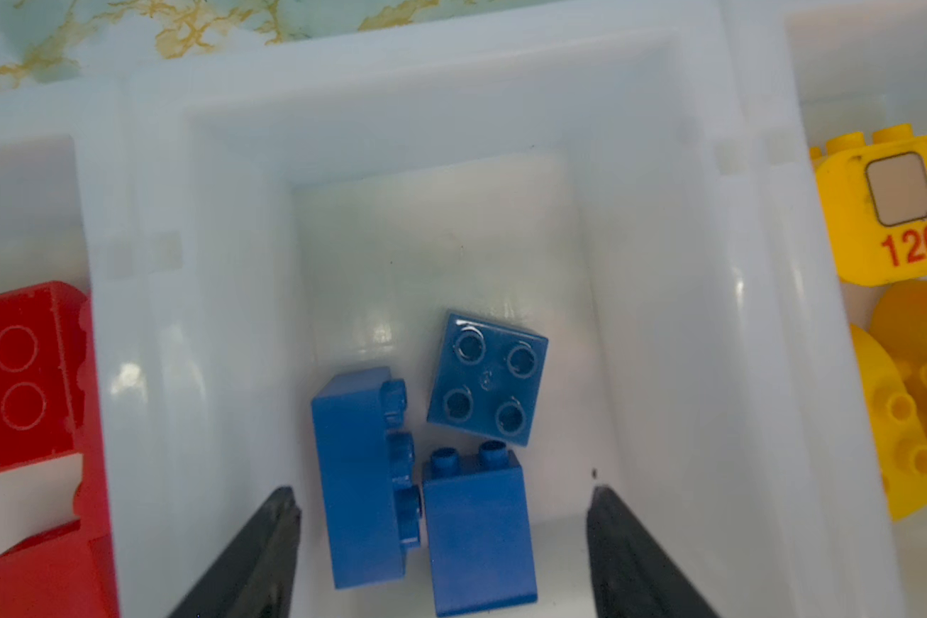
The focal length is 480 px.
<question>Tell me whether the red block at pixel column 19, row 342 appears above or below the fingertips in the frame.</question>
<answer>Above.</answer>
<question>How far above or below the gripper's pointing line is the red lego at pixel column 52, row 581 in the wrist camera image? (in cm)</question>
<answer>6.2 cm down.</answer>
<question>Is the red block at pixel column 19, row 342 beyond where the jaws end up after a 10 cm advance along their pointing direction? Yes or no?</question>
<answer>No.</answer>
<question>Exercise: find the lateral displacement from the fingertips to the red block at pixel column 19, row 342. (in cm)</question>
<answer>12.5 cm left.</answer>
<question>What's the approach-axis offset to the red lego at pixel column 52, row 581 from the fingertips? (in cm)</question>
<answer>2.5 cm.</answer>
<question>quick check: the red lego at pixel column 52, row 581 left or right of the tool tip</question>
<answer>Left.</answer>
